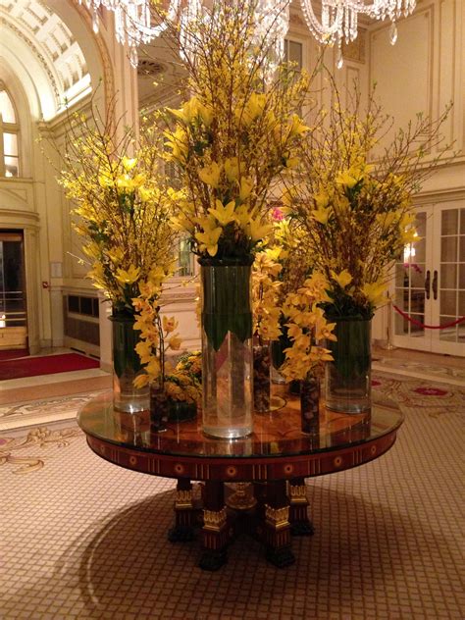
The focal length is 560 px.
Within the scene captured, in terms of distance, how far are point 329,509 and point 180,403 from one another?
1.17 m

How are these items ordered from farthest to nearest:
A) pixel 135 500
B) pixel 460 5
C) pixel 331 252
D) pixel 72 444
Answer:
1. pixel 460 5
2. pixel 72 444
3. pixel 135 500
4. pixel 331 252

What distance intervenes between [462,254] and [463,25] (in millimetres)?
3057

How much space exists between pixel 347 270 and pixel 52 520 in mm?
1909

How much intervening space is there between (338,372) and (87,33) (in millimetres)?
5508

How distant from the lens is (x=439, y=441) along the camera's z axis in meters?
3.92

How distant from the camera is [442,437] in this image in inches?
159

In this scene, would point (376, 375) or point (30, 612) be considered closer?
point (30, 612)

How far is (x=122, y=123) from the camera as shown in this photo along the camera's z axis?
625 centimetres

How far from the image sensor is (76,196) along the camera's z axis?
2.40 m

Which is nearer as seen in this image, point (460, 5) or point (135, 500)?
point (135, 500)

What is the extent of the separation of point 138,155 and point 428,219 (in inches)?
257

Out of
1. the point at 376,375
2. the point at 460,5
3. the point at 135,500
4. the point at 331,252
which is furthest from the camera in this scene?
the point at 460,5

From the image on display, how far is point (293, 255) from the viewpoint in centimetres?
249

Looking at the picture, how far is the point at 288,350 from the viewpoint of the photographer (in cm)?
202

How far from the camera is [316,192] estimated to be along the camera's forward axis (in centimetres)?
221

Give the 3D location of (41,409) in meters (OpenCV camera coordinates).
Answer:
(-1.71, 0.89, 4.98)

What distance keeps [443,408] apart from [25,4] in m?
7.17

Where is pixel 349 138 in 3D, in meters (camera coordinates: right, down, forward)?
(0.46, -0.67, 2.18)

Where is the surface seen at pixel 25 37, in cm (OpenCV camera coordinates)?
(-303, -399, 816)

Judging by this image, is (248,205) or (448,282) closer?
(248,205)

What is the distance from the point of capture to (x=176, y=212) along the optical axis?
209 cm

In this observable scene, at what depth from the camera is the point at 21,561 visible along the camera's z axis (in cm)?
238
